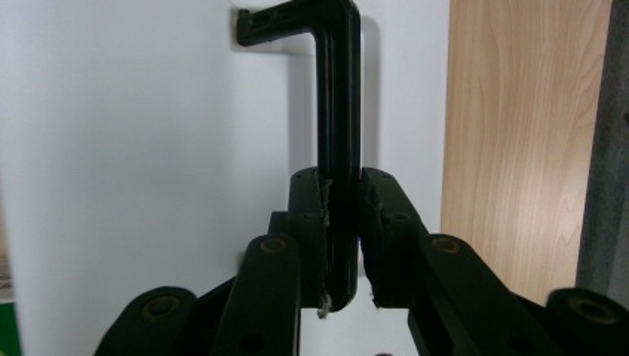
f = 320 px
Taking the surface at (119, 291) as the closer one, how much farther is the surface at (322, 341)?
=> Roughly 0.025 m farther from the camera.
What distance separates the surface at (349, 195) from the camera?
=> Looks like 0.096 m.
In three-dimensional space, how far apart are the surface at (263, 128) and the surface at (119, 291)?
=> My estimate is 0.081 m.
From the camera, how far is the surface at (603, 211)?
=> Around 1.086 m.
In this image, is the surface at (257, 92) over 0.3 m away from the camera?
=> no
